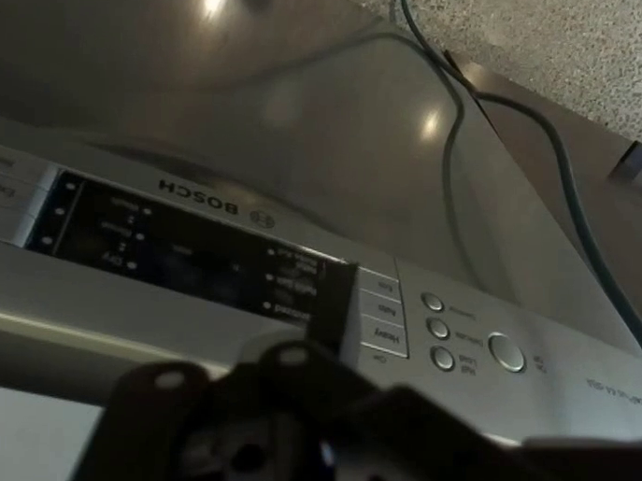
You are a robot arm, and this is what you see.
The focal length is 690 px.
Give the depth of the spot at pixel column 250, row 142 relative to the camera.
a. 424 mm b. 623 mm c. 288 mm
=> a. 424 mm
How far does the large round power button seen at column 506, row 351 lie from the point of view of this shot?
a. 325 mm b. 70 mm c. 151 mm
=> a. 325 mm
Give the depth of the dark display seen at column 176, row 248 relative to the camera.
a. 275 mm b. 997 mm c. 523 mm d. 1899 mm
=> a. 275 mm
